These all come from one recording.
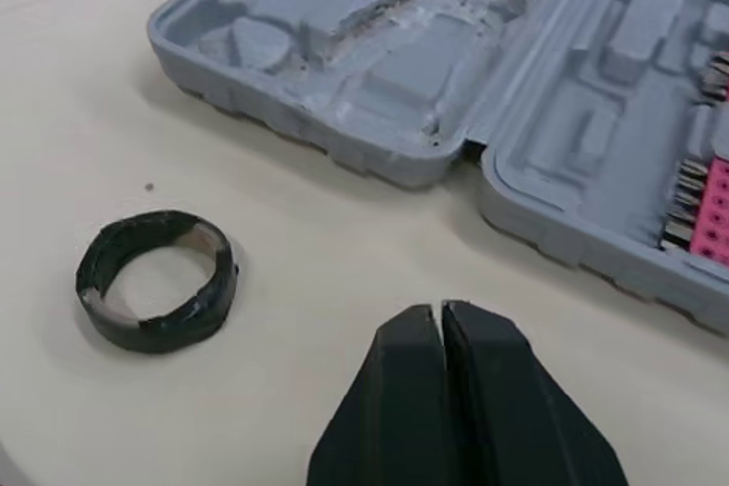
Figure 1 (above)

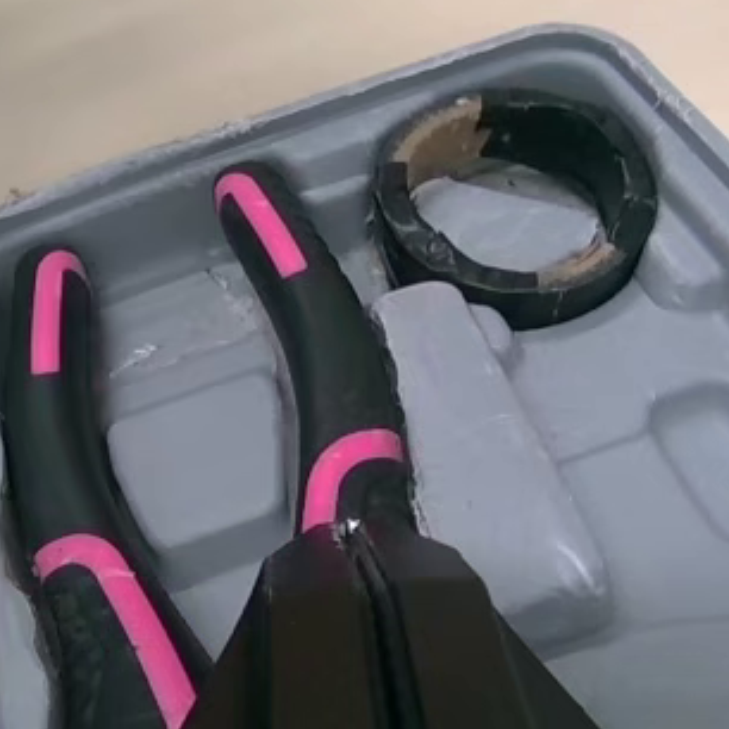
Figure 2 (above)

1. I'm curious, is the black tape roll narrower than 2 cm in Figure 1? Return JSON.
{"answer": false}
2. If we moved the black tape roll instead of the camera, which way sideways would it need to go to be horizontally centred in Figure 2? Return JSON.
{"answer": "left"}
